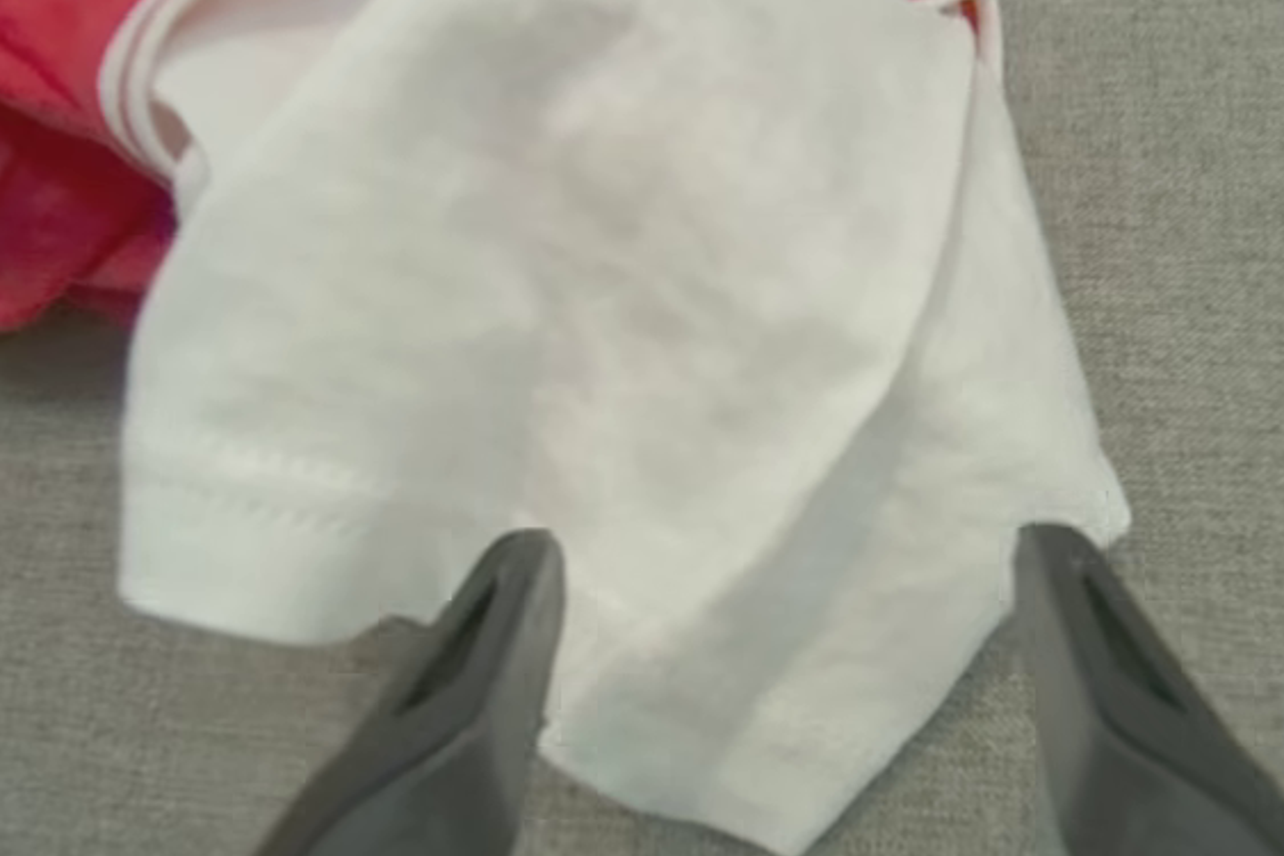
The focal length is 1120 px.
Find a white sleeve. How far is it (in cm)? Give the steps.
Pixel: (607, 286)
Opposite edges: (147, 114), (1121, 504)
Apparent size = sqrt((1121 - 147)^2 + (504 - 114)^2) = 1049 px
True size: about 11.5 cm
Distance from the camera = focal length * true size / apparent size = 1120 * 11.5 / 1049 = 12.3 cm
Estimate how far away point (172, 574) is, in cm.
10.8
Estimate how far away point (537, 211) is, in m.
0.12
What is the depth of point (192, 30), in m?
0.11
